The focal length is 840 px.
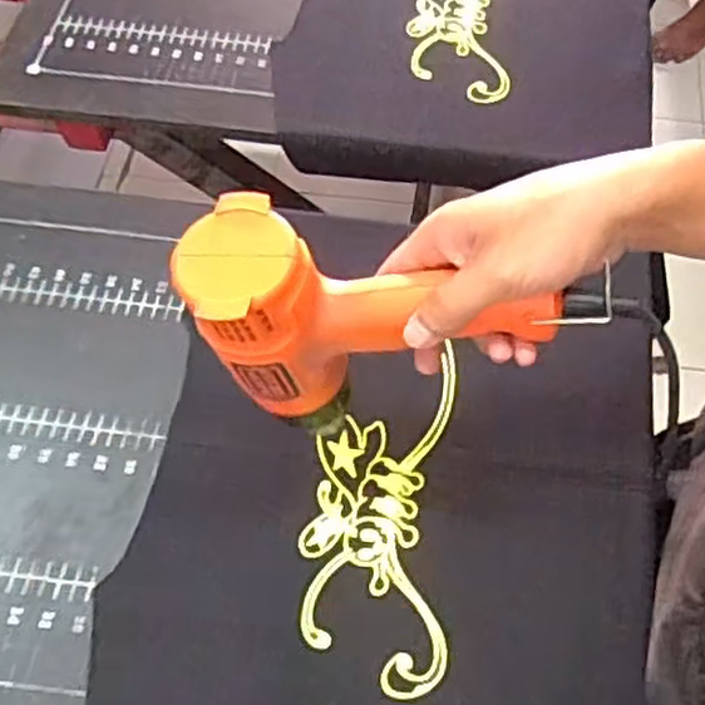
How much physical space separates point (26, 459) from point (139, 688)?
0.176m

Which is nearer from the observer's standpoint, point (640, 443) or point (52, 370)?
point (640, 443)

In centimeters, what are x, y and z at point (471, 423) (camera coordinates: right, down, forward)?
(8.6, 4.9, 59.7)

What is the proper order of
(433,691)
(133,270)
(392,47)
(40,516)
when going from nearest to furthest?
(433,691)
(40,516)
(133,270)
(392,47)

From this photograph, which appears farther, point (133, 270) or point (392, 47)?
point (392, 47)

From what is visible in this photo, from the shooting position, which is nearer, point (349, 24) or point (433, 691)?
point (433, 691)

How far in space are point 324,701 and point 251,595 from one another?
0.079m

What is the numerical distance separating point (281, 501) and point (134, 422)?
12.2 cm

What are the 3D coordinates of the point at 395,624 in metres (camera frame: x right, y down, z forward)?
(0.031, 0.169, 0.556)

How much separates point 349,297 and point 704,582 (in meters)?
0.240

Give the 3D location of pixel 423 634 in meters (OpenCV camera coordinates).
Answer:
(0.048, 0.175, 0.554)

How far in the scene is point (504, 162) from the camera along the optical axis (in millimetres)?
739

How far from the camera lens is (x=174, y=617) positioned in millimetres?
568

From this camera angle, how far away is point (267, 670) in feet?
1.809

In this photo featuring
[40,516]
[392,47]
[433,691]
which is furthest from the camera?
[392,47]

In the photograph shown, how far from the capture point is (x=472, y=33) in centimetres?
78.1

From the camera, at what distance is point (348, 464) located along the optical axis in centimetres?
60.4

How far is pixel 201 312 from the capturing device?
0.397 meters

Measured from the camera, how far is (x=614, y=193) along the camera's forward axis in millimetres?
369

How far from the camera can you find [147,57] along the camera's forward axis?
2.597 feet

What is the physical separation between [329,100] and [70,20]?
265 mm

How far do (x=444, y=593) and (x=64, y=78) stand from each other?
22.25 inches

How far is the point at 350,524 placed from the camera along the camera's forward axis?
58.5 centimetres
